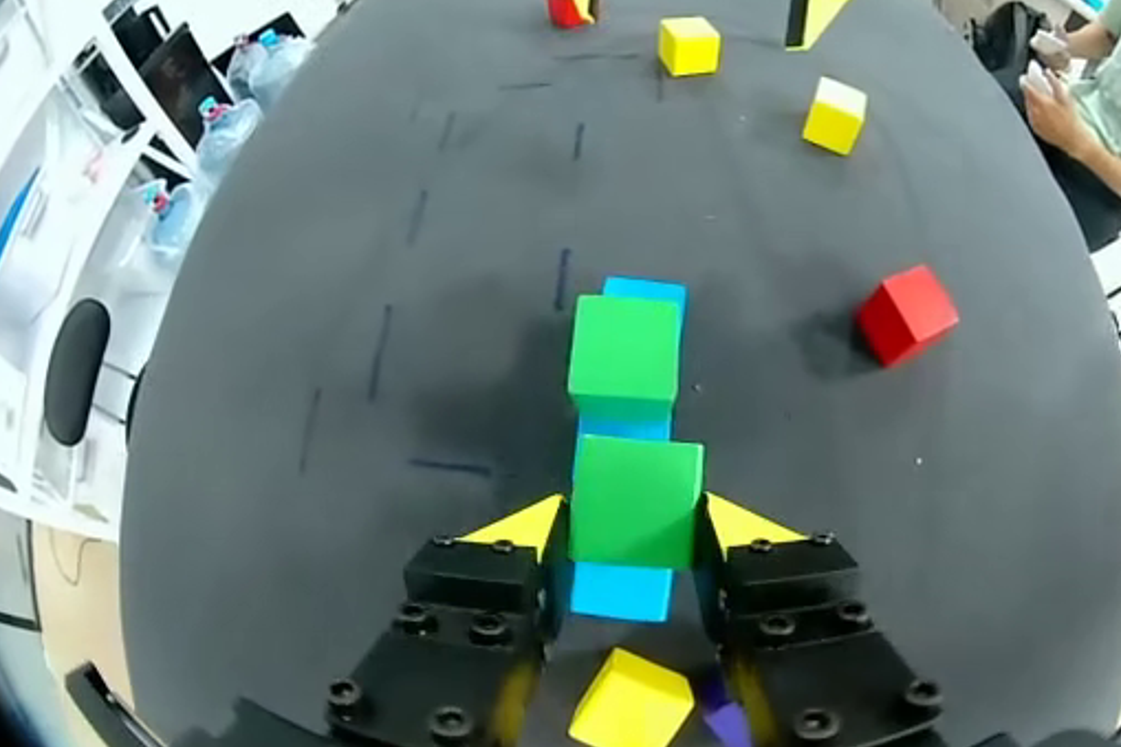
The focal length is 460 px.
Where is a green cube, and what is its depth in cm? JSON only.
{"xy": [637, 490], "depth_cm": 9.9}
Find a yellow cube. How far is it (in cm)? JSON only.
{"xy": [690, 45], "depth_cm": 24.9}
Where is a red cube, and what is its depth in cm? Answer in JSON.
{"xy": [906, 314], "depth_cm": 16.5}
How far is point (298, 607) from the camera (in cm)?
13.9
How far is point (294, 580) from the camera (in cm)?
14.4
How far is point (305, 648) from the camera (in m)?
0.13
